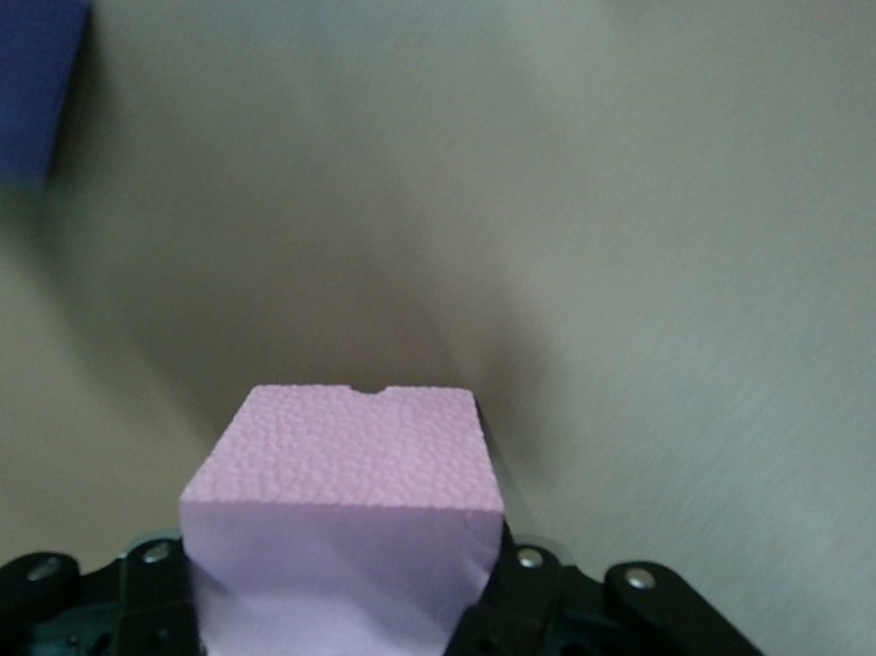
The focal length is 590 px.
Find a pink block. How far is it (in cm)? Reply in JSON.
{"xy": [341, 511], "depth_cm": 10.6}
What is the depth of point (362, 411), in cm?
14.6
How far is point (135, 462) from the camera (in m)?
0.189
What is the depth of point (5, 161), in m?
0.163
